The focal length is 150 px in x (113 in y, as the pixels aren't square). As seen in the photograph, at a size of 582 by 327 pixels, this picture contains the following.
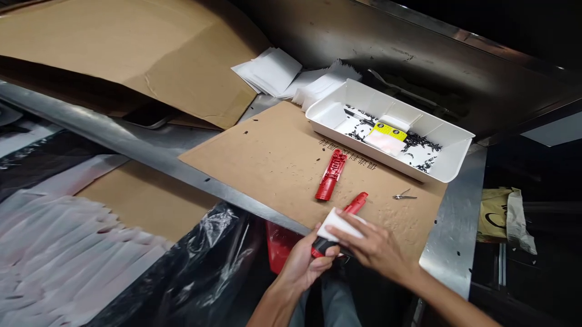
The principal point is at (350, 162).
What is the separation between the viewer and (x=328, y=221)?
0.820 feet

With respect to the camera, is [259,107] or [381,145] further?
[259,107]

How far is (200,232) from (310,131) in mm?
384

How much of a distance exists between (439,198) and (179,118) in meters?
0.67

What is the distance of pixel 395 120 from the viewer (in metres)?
0.42

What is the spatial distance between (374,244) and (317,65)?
2.425 feet

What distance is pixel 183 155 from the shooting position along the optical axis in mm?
308

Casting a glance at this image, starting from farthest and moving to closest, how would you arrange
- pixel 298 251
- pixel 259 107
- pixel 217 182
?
pixel 259 107
pixel 217 182
pixel 298 251

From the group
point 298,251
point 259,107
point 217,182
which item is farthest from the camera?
point 259,107

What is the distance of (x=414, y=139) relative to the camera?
437 mm

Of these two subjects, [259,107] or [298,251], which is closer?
[298,251]

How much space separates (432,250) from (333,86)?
1.777 ft

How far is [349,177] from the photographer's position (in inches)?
13.91

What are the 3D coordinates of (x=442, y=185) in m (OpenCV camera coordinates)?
(0.245, 0.081, 0.393)

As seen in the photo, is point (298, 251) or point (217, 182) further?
point (217, 182)

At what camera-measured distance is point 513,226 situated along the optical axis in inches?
22.34

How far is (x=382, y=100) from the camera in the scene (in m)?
0.39

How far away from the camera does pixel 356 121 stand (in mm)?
433

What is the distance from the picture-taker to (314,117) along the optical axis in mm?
339

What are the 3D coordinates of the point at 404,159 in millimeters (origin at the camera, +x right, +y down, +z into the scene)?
(149, -12, 407)

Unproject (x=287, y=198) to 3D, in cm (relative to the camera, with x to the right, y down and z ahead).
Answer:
(-13.0, 9.9, 30.9)

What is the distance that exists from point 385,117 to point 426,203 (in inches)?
12.48

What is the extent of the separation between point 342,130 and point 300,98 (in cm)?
15.0
